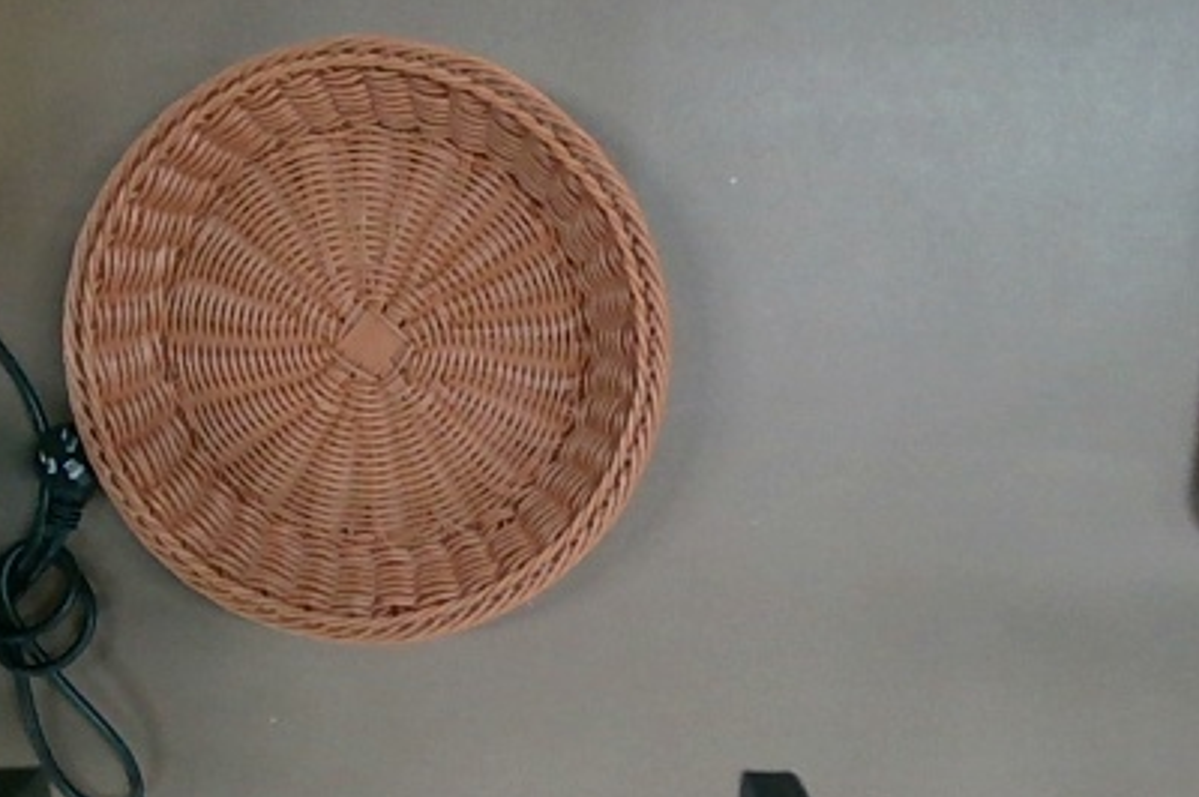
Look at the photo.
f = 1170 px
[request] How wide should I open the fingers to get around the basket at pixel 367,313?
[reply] 0.290 m
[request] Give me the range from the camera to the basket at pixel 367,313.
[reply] 0.596 m, roughly.
